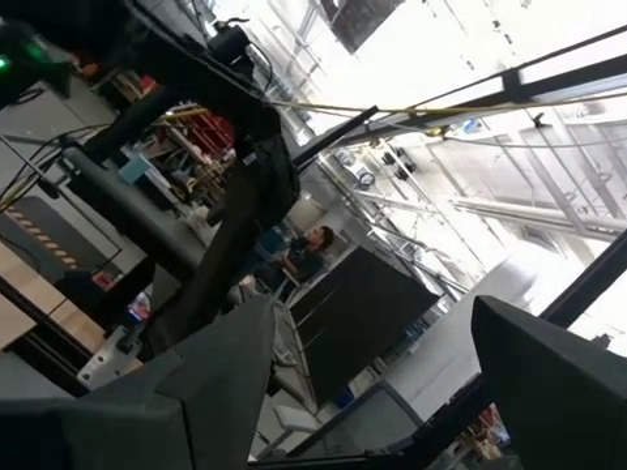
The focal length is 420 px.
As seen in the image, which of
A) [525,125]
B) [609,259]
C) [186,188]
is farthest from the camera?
[525,125]

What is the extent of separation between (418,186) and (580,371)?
5.267 metres

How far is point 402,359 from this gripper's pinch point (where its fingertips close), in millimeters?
4812

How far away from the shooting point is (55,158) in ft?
2.678

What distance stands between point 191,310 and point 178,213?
0.590 meters

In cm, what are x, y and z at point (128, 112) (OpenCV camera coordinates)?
(-36.6, -24.2, 85.8)

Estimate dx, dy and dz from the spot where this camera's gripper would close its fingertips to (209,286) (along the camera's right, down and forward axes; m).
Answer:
(-0.142, 0.043, 0.414)

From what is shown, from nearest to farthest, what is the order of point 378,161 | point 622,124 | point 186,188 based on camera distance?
1. point 186,188
2. point 622,124
3. point 378,161

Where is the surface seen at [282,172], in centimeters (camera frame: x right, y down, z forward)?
(-3.2, -6.6, 45.5)

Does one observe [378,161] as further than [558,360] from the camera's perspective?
Yes

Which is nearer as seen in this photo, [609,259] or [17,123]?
[609,259]

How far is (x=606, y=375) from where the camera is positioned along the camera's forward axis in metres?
0.062

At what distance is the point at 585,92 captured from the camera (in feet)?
5.295

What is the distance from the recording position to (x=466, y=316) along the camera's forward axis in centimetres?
451.3

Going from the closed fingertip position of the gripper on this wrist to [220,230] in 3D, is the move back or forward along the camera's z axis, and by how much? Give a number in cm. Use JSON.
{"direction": "forward", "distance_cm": 41.4}

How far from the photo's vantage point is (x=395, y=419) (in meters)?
1.799

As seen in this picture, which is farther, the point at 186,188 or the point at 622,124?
the point at 622,124

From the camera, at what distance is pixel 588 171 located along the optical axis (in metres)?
3.028

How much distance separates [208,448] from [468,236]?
17.165 feet

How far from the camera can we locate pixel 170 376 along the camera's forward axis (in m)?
0.065

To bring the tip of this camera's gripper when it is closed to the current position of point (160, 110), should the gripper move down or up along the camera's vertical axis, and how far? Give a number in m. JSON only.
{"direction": "up", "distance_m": 0.270}

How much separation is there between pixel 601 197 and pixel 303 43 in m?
3.388

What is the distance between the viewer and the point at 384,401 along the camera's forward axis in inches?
72.93

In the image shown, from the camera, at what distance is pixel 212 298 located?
0.529 meters

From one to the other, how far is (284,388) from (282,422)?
60.7 cm

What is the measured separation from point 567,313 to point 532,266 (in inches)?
166.06

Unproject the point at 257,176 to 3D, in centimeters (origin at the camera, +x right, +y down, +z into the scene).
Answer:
(-6.1, -6.4, 47.1)
